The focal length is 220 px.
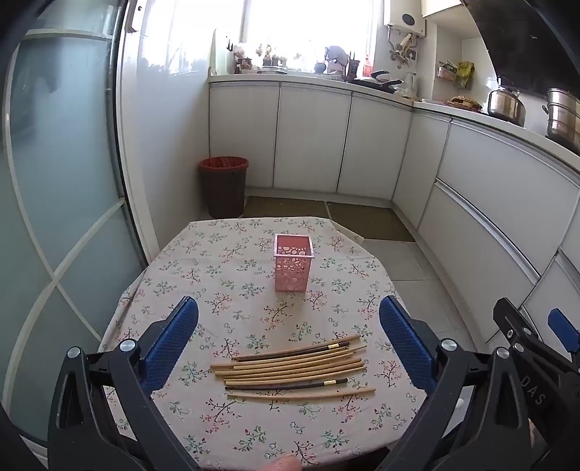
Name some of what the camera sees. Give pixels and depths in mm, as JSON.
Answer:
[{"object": "empty pink holder", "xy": [292, 267], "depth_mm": 434}, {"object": "trash bin", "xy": [223, 186], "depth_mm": 1064}, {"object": "chopsticks", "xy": [293, 369], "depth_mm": 323}]

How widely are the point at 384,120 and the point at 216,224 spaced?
110.4cm

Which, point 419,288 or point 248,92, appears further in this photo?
point 248,92

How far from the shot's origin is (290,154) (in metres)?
1.245

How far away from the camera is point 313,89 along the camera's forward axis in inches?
40.28

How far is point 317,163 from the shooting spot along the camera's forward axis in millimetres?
1279

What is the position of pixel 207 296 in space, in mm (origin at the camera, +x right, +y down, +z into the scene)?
(-175, 126, 437)

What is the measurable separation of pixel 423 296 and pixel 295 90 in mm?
1204

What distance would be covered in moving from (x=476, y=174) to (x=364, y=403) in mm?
880

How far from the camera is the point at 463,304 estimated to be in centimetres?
70.3

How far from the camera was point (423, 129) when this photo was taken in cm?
97.1

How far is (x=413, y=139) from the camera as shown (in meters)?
1.096

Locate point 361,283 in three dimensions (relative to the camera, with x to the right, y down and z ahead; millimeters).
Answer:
(169, 111, 507)

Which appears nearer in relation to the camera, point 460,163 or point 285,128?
point 460,163

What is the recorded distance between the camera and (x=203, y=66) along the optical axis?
2.764ft

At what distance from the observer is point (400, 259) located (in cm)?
102.1

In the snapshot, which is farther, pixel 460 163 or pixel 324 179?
pixel 324 179

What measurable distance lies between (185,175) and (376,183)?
1126 millimetres
